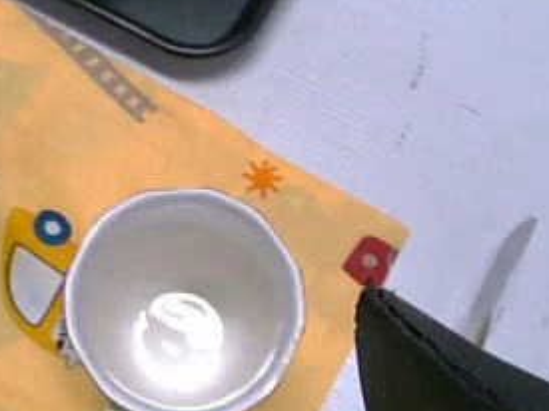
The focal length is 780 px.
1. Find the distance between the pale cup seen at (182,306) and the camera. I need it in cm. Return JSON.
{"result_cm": 27.9}
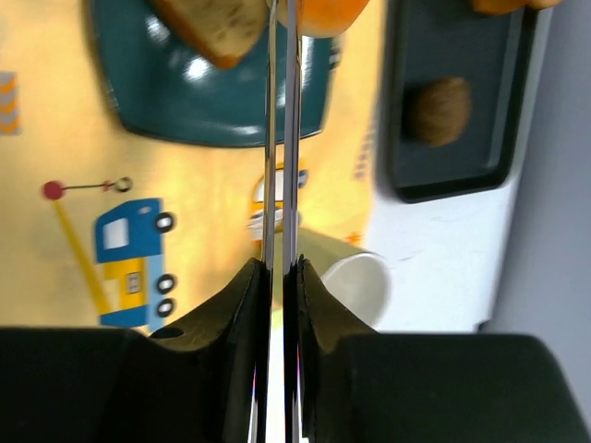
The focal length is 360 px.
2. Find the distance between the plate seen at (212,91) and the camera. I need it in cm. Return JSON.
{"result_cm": 27.6}
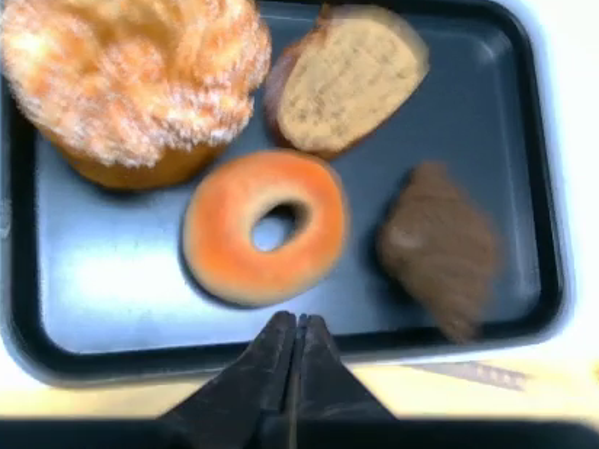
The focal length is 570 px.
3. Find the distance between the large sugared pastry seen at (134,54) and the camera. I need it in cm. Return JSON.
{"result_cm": 28.5}
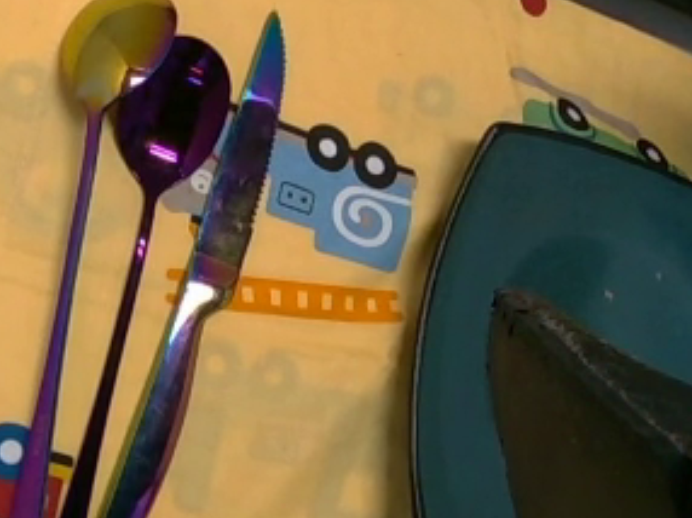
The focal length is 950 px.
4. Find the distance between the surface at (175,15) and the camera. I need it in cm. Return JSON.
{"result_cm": 33.3}
